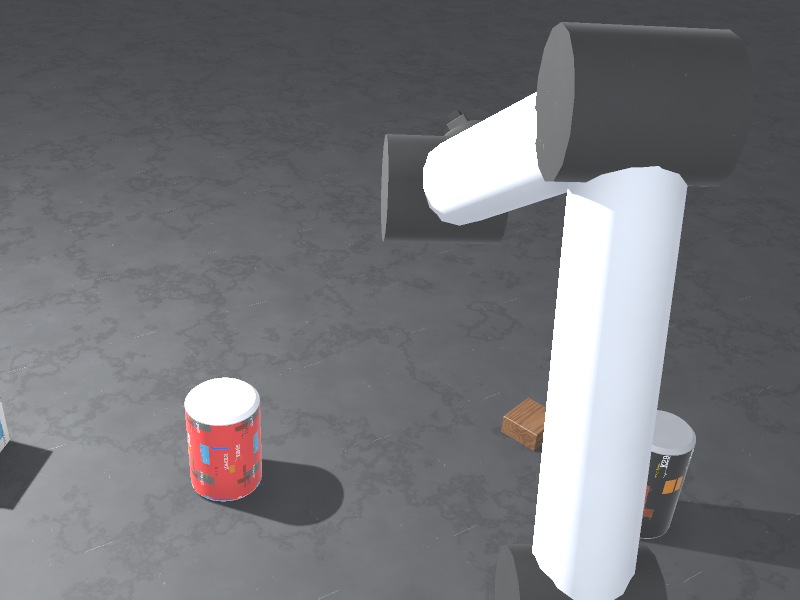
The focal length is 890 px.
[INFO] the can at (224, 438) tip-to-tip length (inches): 4.9
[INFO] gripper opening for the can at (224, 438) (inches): 2.8
